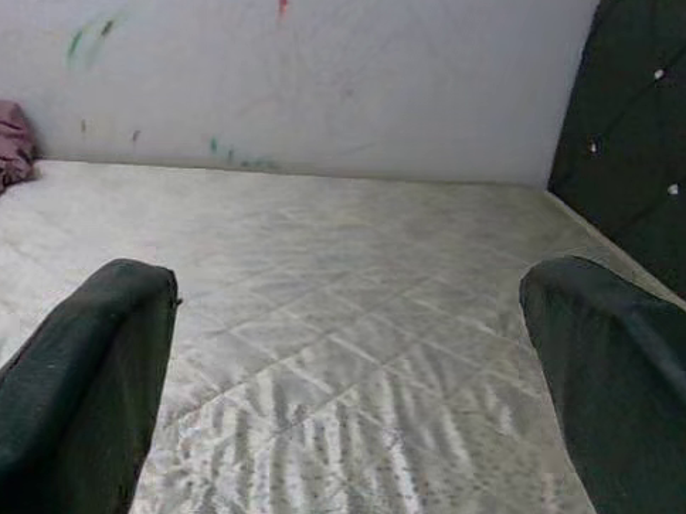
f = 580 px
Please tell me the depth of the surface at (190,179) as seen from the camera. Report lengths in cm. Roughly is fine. 128 centimeters
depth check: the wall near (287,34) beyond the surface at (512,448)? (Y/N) Y
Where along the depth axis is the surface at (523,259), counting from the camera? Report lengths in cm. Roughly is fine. 110 centimeters
